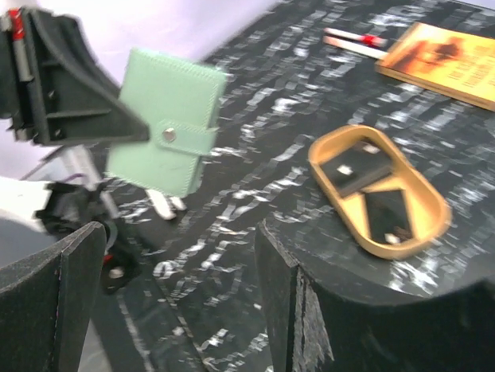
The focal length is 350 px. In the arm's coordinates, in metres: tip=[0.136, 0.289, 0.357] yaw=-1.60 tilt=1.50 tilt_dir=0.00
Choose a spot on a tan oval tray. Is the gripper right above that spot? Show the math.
Tan oval tray: at (428, 211)
Where the gripper would land: (297, 359)
Offset right in the picture ≈ 0.192 m
Offset up in the picture ≈ 0.152 m
Picture right, in the arm's axes = (cos(yaw), sin(yaw)) = (cos(-1.60), sin(-1.60)) = (-0.029, -1.000)
Picture up, in the arm's axes = (-sin(yaw), cos(yaw)) = (1.000, -0.029)
Move = offset right * picture right + offset up * picture up = 0.192 * (-0.029, -1.000) + 0.152 * (1.000, -0.029) = (0.146, -0.196) m
New position = tip + move = (0.136, 0.289) + (0.146, -0.196) = (0.282, 0.093) m
Length of the move = sqrt(0.146^2 + (-0.196)^2) = 0.244 m
Lined up (within 0.02 m)? 0.244 >= 0.02, so no
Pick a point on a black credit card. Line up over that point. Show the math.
Black credit card: at (384, 203)
Where the gripper would land: (297, 359)
Offset right in the picture ≈ 0.149 m
Offset up in the picture ≈ 0.177 m
Picture right, in the arm's axes = (cos(yaw), sin(yaw)) = (cos(-1.60), sin(-1.60)) = (-0.029, -1.000)
Picture up, in the arm's axes = (-sin(yaw), cos(yaw)) = (1.000, -0.029)
Move = offset right * picture right + offset up * picture up = 0.149 * (-0.029, -1.000) + 0.177 * (1.000, -0.029) = (0.173, -0.154) m
New position = tip + move = (0.136, 0.289) + (0.173, -0.154) = (0.309, 0.135) m
Length of the move = sqrt(0.173^2 + (-0.154)^2) = 0.232 m
Already lined up (within 0.02 m)? 0.232 >= 0.02, so no
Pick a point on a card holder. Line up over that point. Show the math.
Card holder: at (173, 88)
Where the gripper would land: (297, 359)
Offset right in the picture ≈ -0.019 m
Offset up in the picture ≈ 0.137 m
Picture right, in the arm's axes = (cos(yaw), sin(yaw)) = (cos(-1.60), sin(-1.60)) = (-0.029, -1.000)
Picture up, in the arm's axes = (-sin(yaw), cos(yaw)) = (1.000, -0.029)
Move = offset right * picture right + offset up * picture up = -0.019 * (-0.029, -1.000) + 0.137 * (1.000, -0.029) = (0.138, 0.015) m
New position = tip + move = (0.136, 0.289) + (0.138, 0.015) = (0.274, 0.304) m
Length of the move = sqrt(0.138^2 + 0.015^2) = 0.139 m
Already lined up (within 0.02 m)? 0.139 >= 0.02, so no
